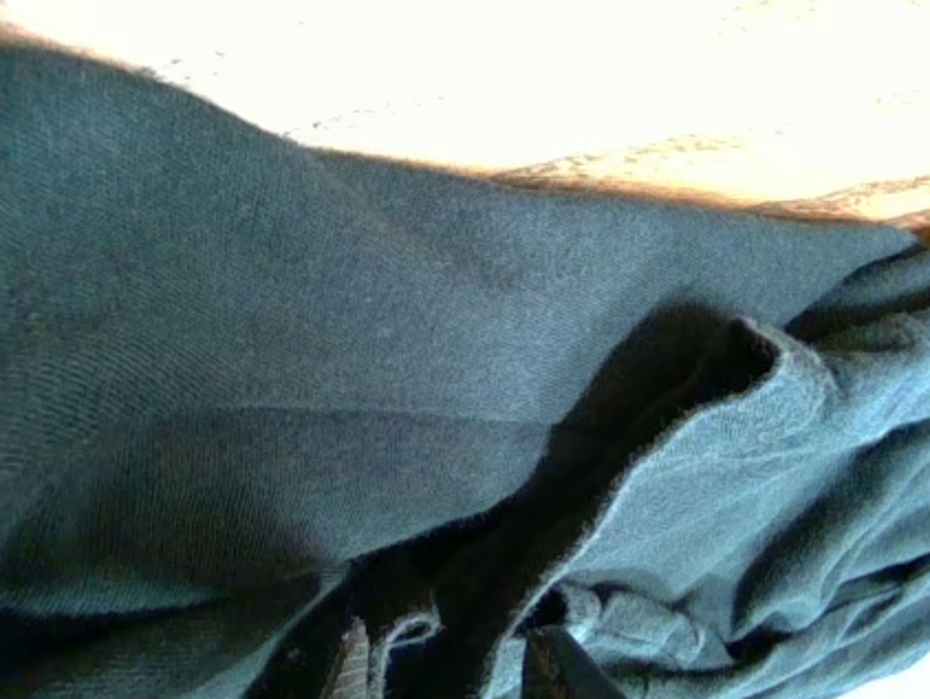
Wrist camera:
Before grasping the dark garment at column 210, row 389, what lateral and vertical alignment move is needed, in meters? Positive means left and up. 0.033, 0.029
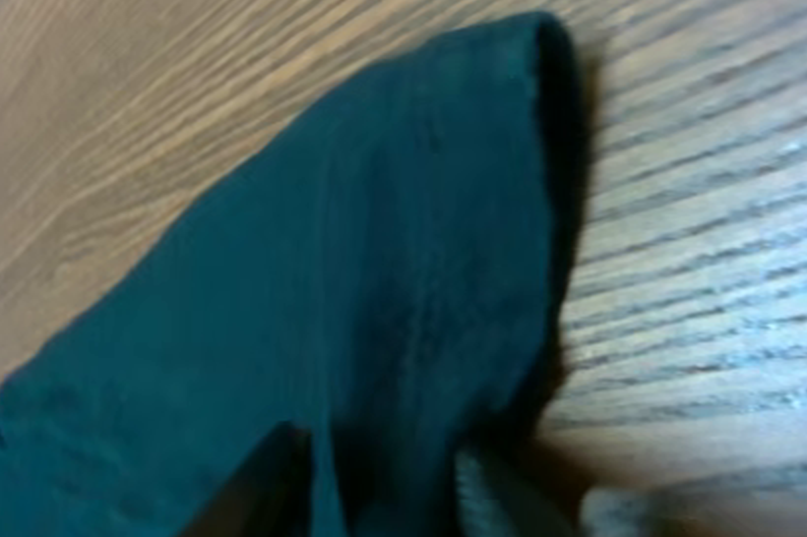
Before grasping the cloth at column 335, row 303, what lateral and vertical alignment move is needed, in meters? Count left and up as positive. 0.007, 0.011
